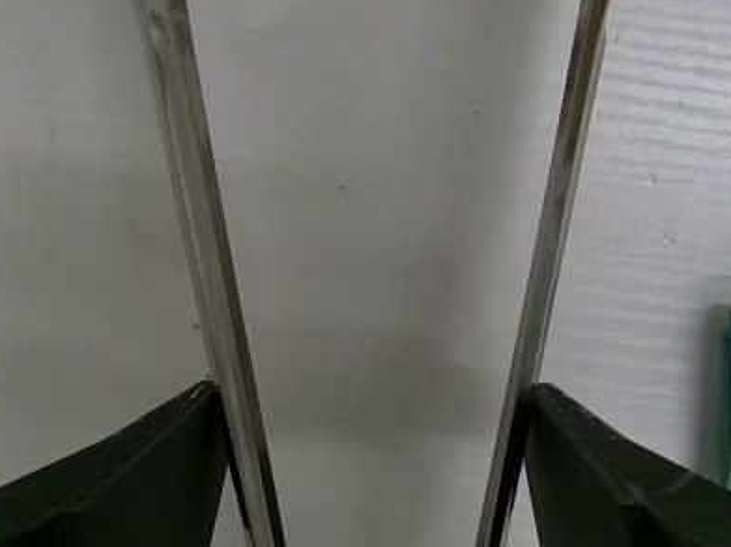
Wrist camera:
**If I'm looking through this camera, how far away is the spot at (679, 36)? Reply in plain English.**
It's roughly 155 mm from the lens.

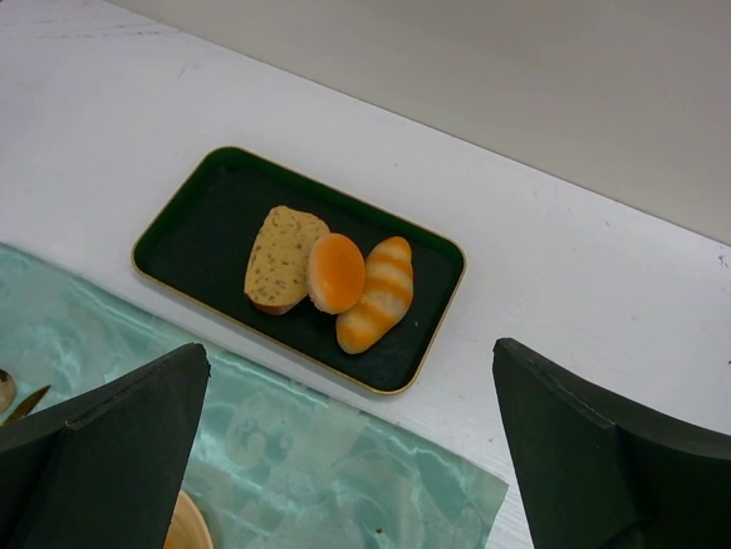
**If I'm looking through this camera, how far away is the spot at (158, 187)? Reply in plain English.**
It's roughly 562 mm from the lens.

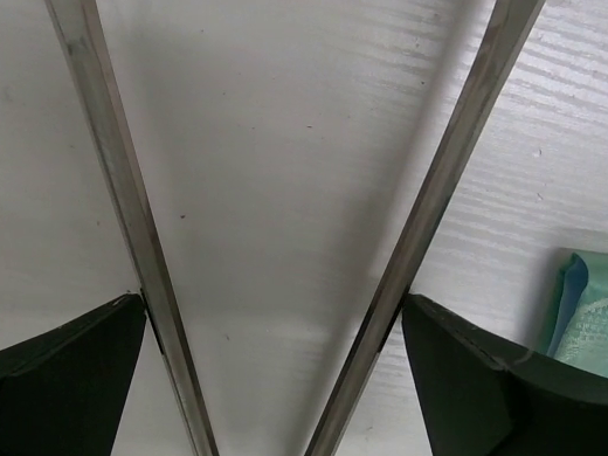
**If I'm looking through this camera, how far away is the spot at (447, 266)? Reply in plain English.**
It's roughly 147 mm from the lens.

